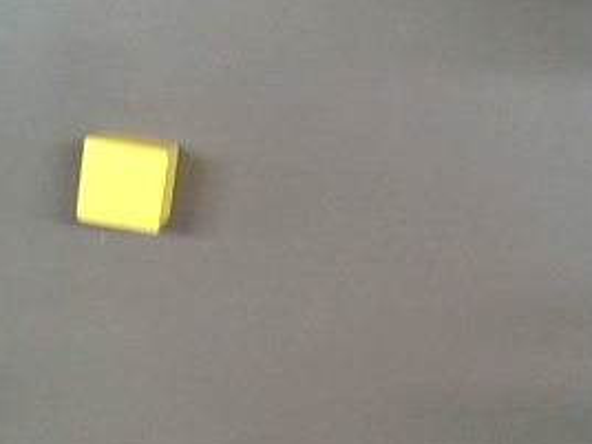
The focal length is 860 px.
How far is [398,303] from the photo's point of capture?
22.37 inches

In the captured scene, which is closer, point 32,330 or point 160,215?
point 160,215

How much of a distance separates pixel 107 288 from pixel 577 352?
0.319m

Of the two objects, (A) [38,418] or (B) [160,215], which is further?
(A) [38,418]

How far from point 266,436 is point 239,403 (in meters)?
0.030

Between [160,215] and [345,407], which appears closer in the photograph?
[160,215]

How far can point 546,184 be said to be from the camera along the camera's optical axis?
554 millimetres

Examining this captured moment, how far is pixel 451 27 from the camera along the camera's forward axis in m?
0.539

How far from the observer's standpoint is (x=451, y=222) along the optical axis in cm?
55.9

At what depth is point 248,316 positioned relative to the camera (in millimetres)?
570

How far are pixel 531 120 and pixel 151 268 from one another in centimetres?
26.4

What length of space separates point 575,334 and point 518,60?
7.34 inches

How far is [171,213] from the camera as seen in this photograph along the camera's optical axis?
55.9cm

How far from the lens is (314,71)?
544 mm

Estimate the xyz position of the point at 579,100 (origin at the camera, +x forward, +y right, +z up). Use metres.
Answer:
(0.546, 0.181, 0.078)

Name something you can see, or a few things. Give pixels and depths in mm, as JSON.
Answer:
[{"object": "block", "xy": [124, 184], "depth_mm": 507}]

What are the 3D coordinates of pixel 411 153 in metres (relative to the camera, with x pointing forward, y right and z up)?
(0.552, 0.075, 0.044)

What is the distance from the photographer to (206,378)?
57.7 centimetres
